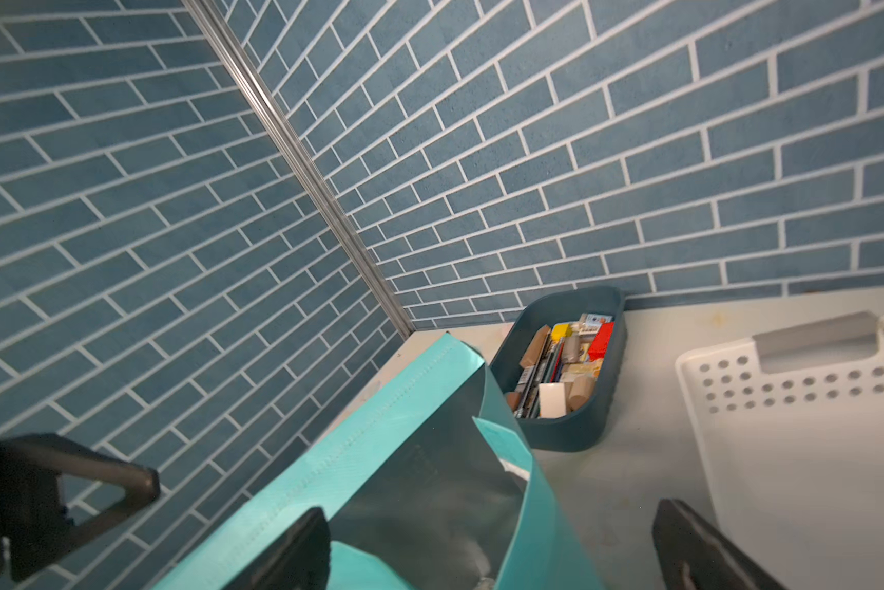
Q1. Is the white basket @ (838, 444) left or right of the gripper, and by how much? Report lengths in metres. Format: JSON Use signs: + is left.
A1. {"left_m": -0.294}

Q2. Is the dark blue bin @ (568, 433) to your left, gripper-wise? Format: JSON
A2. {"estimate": false}

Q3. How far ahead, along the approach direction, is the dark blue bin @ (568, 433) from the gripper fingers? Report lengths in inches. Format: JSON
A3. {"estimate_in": 8.6}

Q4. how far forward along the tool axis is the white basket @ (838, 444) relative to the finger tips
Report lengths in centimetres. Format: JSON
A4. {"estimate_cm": 15.5}

